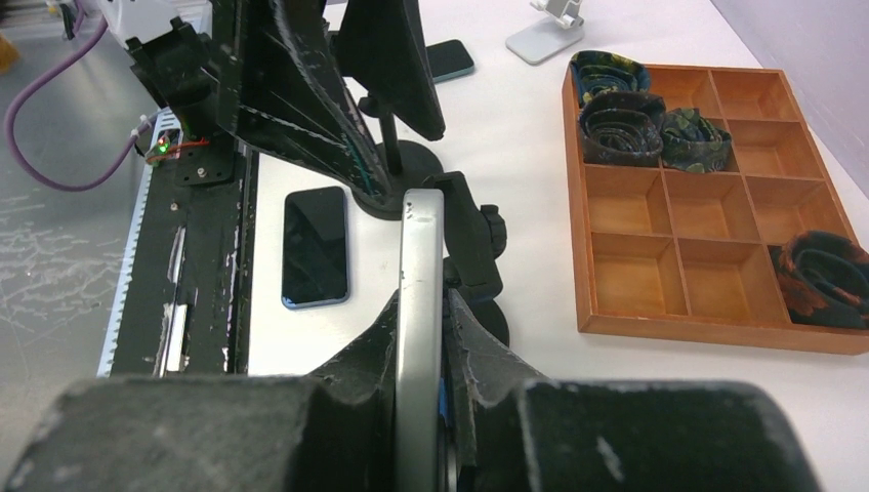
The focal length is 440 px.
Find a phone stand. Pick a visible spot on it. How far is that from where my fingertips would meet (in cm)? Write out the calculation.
Where the fingertips would meet: pixel (427, 297), depth ≈ 15.0 cm
Phone stand: pixel (556, 31), depth ≈ 65.9 cm
Forward = object depth - fingertip depth = 65.9 - 15.0 = 50.9 cm
Right of the fingertips ≈ 18.8 cm
Down from the fingertips ≈ -34.0 cm
Distance = √(forward² + right² + down²) = √(50.9² + 18.8² + (-34.0)²) = 64.0 cm
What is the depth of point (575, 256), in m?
0.465
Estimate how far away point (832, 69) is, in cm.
53.4
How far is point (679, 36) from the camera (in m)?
0.656
